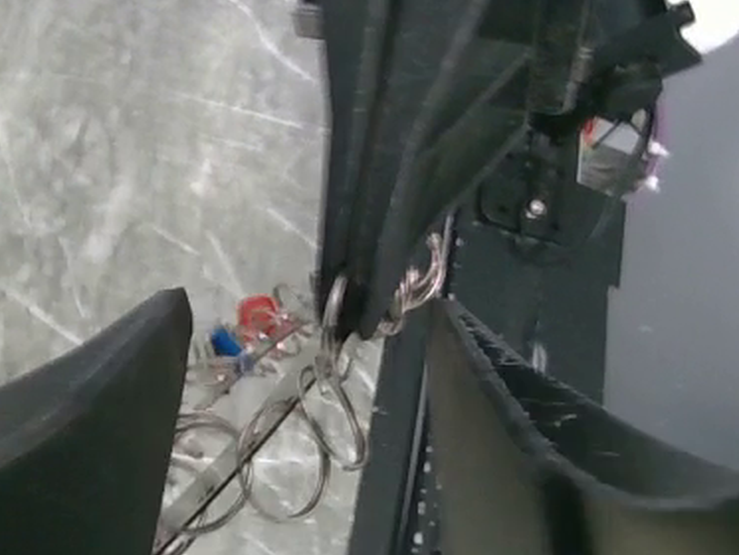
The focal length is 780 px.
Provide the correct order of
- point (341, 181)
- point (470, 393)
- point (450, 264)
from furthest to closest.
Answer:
1. point (450, 264)
2. point (341, 181)
3. point (470, 393)

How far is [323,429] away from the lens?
0.44 m

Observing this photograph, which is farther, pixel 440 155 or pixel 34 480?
pixel 440 155

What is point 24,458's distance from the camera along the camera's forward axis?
7.4 centimetres

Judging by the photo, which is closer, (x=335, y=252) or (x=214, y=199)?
(x=335, y=252)

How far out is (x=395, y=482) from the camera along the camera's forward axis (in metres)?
0.45

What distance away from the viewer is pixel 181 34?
0.47 m

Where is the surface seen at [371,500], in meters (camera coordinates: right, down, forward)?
(0.001, 0.124, 0.445)

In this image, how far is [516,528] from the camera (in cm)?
7.1

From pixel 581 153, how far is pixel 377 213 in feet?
1.38

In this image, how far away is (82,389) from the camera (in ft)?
0.31

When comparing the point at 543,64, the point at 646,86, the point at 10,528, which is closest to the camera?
the point at 10,528

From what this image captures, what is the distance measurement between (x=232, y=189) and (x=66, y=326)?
0.12m

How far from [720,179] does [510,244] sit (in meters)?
0.20

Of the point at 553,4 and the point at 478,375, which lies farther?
the point at 553,4

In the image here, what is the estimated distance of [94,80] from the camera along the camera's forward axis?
44.1cm

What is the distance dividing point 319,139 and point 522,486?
0.43 m

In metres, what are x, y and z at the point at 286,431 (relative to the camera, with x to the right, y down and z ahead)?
(-0.046, 0.084, 0.434)

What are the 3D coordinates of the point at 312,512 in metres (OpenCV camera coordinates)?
(-0.031, 0.127, 0.430)

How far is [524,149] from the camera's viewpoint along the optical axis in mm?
524

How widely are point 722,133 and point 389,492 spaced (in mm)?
386

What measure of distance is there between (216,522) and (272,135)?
0.737 feet

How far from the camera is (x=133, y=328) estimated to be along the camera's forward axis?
0.398 ft
